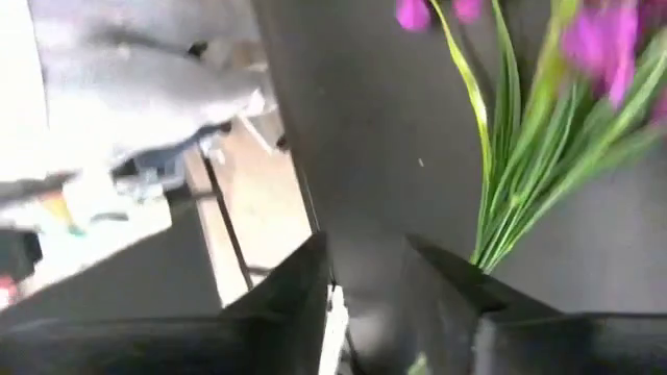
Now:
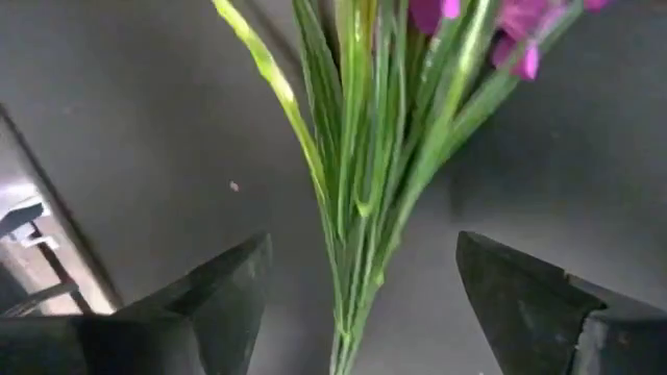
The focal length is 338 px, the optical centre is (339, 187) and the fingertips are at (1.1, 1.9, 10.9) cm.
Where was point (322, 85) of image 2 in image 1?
[506, 115]
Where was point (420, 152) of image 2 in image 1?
[567, 172]
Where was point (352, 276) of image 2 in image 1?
[491, 242]
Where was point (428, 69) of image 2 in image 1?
[592, 123]
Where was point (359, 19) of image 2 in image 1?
[546, 91]
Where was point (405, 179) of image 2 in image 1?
[549, 188]
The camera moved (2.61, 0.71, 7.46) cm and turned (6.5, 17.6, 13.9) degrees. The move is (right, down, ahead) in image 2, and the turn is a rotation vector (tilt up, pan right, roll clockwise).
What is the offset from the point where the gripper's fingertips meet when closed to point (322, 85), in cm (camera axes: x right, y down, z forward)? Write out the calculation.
In image 1: (506, 115)
Lens distortion: small
Without the rotation = (506, 115) rotated by (-6.5, -17.6, -13.9) degrees = (375, 137)
Disparity in x = 375 - 322 = 53 px
Pixels from centre = 375 - 339 = 36 px
Depth = (focal length * move right - pixels from centre * move ahead) / disparity = (338 * 2.61 - 36 * 7.46) / 53 = (882.18 - 268.56) / 53 = 613.62 / 53 = 11.6 cm
Right of the camera = (x - centre x) * depth / focal length = (322 - 339) * 11.6 / 338 = -0.6 cm
Down from the camera = (y - centre y) * depth / focal length = (85 - 187) * 11.6 / 338 = -3.5 cm
Offset = (right, down, depth) - fingertips = (-0.6, -3.5, 11.6) - (1.1, 1.9, 10.9) = (-1.7, -5.4, 0.7) cm
Is that point where the fingertips would close? no
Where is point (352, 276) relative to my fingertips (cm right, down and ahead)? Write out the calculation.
In image 1: (491, 242)
Lens distortion: small
Without the rotation = (491, 242) rotated by (-6.5, -17.6, -13.9) degrees = (393, 252)
Disparity in x = 393 - 352 = 41 px
Pixels from centre = 393 - 339 = 54 px
Depth = (focal length * move right - pixels from centre * move ahead) / disparity = (338 * 2.61 - 54 * 7.46) / 41 = (882.18 - 402.84) / 41 = 479.34 / 41 = 11.7 cm
Right of the camera = (x - centre x) * depth / focal length = (352 - 339) * 11.7 / 338 = 0.4 cm
Down from the camera = (y - centre y) * depth / focal length = (276 - 187) * 11.7 / 338 = 3.1 cm
Offset = (right, down, depth) - fingertips = (0.4, 3.1, 11.7) - (1.1, 1.9, 10.9) = (-0.7, 1.2, 0.8) cm
Is that point where the fingertips would close? maybe
